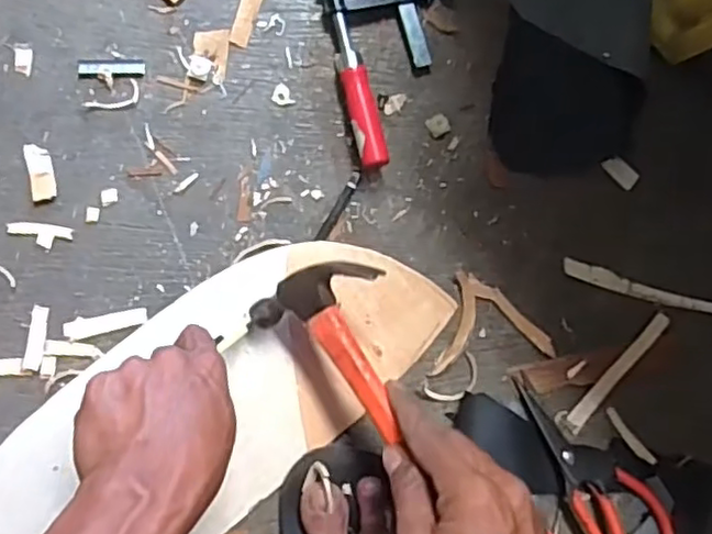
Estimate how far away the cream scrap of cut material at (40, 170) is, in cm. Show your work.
Edges: (35, 144), (46, 202)
True size ≈ 4.6 cm
Size in the image = sqrt((46 - 35)^2 + (202 - 144)^2) = 59 px
Focal length ≈ 700 px
Depth = focal length * true size / size in the image = 700 * 4.6 / 59 = 54.6 cm
